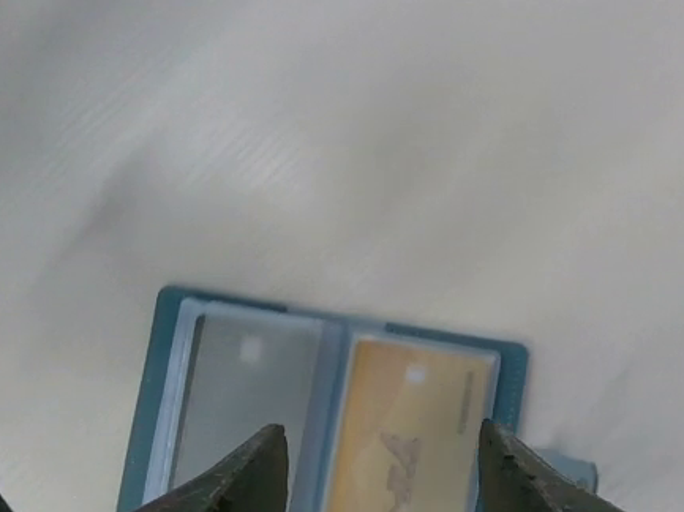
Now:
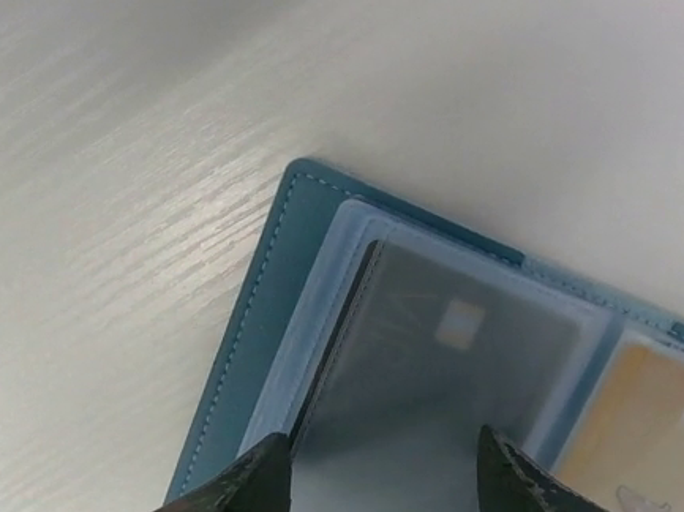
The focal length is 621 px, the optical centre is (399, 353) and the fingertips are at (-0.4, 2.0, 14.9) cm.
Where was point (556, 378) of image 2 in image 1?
[319, 372]
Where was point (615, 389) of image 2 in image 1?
[357, 371]
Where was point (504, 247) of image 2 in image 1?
[275, 306]
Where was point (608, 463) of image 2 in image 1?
[370, 419]
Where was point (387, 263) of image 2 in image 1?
[207, 327]
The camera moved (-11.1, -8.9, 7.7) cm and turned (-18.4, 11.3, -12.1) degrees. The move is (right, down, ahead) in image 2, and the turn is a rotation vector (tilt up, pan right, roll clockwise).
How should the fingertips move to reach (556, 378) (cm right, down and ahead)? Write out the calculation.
Same point in image 1: (319, 372)
Lens distortion: small
With the camera's turn undone = (319, 372) rotated by (18.4, -11.3, 12.1) degrees = (202, 131)
Disparity in x = 202 - 556 = -354 px
Pixels from centre = 202 - 399 = -197 px
Depth = (focal length * move right - pixels from centre * move ahead) / disparity = (621 * (-11.1) - (-197) * 7.7) / (-354) = (-6893.1 - (-1516.9)) / (-354) = -5376.2 / (-354) = 15.2 cm
Right of the camera = (x - centre x) * depth / focal length = (556 - 399) * 15.2 / 621 = 3.8 cm
Down from the camera = (y - centre y) * depth / focal length = (378 - 353) * 15.2 / 621 = 0.6 cm
Offset = (right, down, depth) - fingertips = (3.8, 0.6, 15.2) - (-0.4, 2.0, 14.9) = (4.2, -1.4, 0.3) cm
Between the fingers? maybe
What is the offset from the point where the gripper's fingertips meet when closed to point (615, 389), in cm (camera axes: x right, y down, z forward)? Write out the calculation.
Same point in image 1: (357, 371)
Lens distortion: small
With the camera's turn undone = (357, 371) rotated by (18.4, -11.3, 12.1) degrees = (245, 140)
Disparity in x = 245 - 615 = -370 px
Pixels from centre = 245 - 399 = -154 px
Depth = (focal length * move right - pixels from centre * move ahead) / disparity = (621 * (-11.1) - (-154) * 7.7) / (-370) = (-6893.1 - (-1185.8)) / (-370) = -5707.3 / (-370) = 15.4 cm
Right of the camera = (x - centre x) * depth / focal length = (615 - 399) * 15.4 / 621 = 5.4 cm
Down from the camera = (y - centre y) * depth / focal length = (389 - 353) * 15.4 / 621 = 0.9 cm
Offset = (right, down, depth) - fingertips = (5.4, 0.9, 15.4) - (-0.4, 2.0, 14.9) = (5.8, -1.1, 0.5) cm
Between the fingers? no
